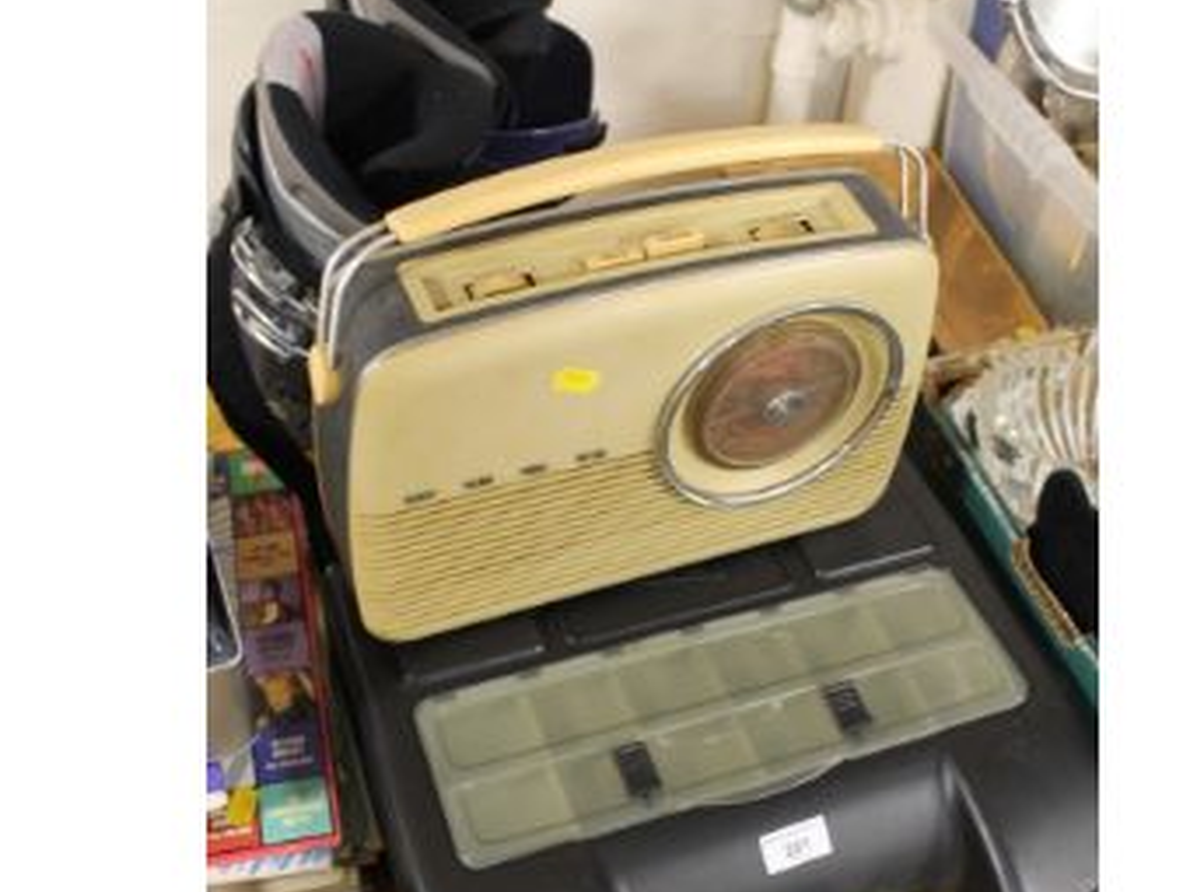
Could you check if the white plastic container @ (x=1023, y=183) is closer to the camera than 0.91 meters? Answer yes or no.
No.
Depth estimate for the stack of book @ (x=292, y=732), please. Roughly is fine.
Approx. 127 centimeters.
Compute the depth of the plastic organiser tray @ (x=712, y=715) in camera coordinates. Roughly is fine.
Approx. 125 centimeters.
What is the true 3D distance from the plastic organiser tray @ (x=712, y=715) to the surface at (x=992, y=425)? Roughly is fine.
Approx. 29 centimeters.
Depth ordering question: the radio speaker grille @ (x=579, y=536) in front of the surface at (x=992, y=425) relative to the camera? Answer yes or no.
Yes.
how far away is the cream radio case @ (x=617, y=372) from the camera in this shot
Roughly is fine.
Approx. 111 centimeters.
